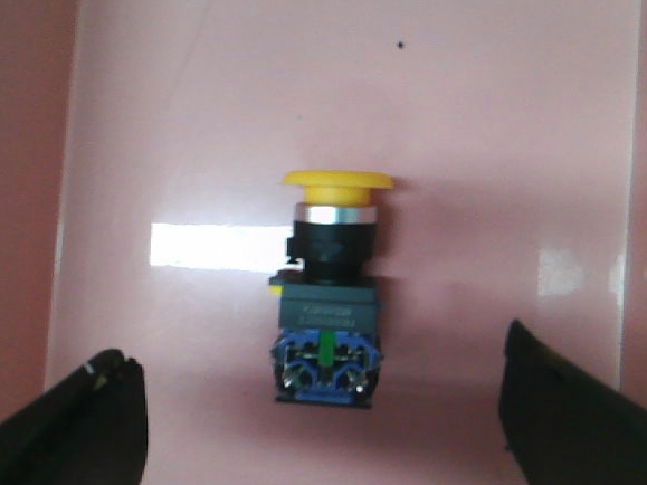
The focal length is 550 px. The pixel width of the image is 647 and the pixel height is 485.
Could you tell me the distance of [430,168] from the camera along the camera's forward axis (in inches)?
8.47

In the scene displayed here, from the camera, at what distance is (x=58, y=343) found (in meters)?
0.221

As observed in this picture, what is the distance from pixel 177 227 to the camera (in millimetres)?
219

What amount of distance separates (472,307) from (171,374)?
0.120m

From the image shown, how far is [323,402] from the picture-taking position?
0.186 m

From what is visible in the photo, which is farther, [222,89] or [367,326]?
[222,89]

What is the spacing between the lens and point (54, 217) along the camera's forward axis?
0.220 meters

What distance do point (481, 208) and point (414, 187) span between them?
0.027 m

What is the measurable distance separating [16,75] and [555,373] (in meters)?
0.193

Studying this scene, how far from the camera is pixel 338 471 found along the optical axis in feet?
0.700

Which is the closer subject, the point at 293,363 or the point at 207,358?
the point at 293,363

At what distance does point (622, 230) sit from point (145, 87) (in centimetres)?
19.2

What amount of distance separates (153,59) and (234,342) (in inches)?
4.64

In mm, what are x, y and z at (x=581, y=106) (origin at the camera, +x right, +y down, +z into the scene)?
(98, -51, 212)

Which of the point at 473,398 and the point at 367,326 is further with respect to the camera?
the point at 473,398

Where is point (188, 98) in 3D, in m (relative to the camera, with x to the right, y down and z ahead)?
(-0.054, -0.058, 0.219)

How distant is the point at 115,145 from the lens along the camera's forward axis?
22.0 cm

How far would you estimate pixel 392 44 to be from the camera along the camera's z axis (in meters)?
0.216

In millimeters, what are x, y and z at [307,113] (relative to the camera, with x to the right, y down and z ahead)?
(-6, -51, 217)

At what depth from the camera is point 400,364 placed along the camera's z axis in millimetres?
214

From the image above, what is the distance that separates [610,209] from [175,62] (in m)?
0.178
